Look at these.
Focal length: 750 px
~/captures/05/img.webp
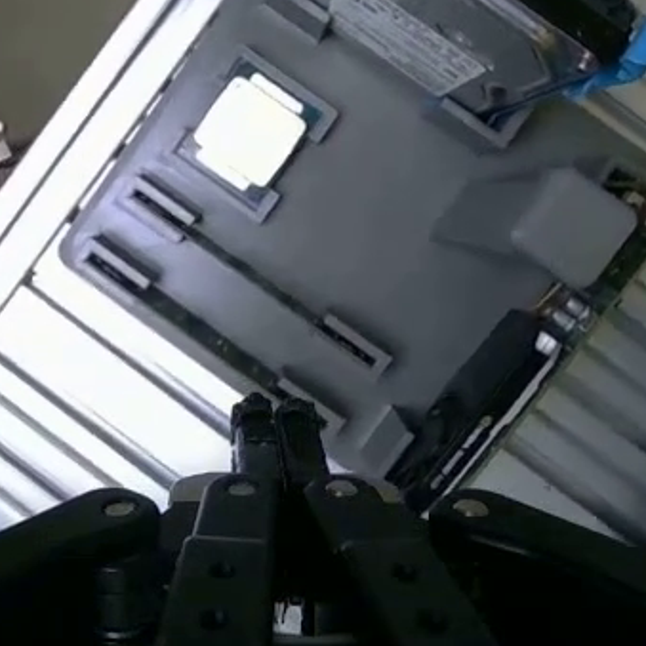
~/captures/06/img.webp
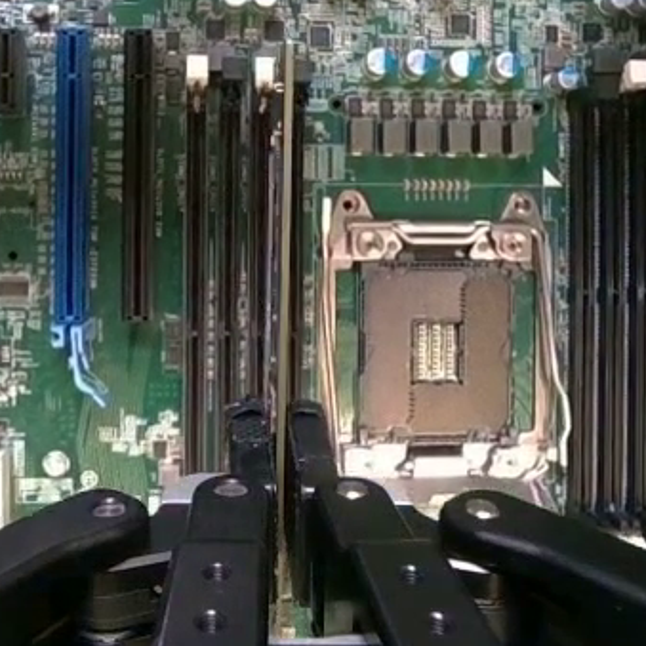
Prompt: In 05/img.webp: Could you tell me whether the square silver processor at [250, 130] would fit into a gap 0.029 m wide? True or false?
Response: false

